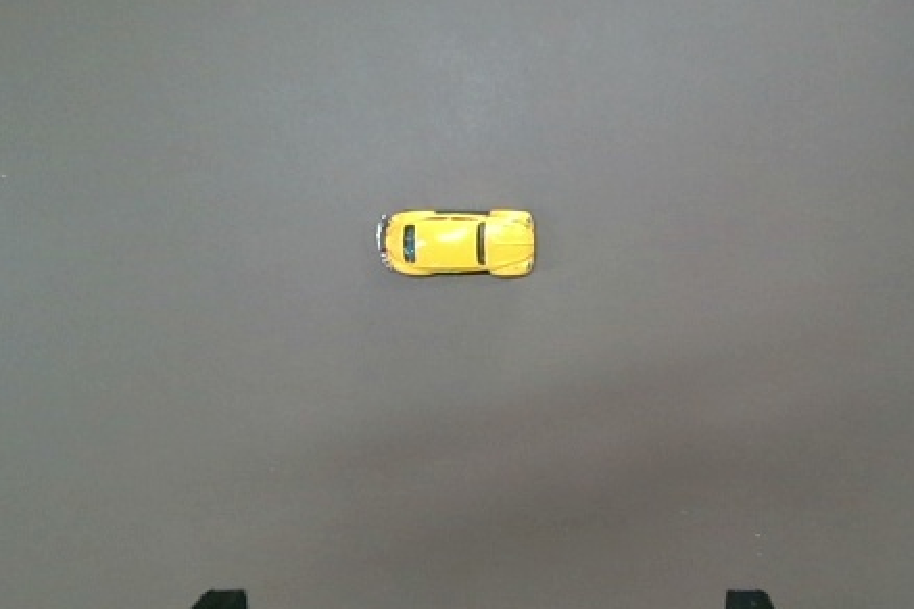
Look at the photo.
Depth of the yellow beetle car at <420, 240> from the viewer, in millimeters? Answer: 567 millimeters
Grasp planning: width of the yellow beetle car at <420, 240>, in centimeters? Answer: 4.4 centimeters
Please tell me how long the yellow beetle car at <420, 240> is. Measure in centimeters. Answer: 11.6 centimeters
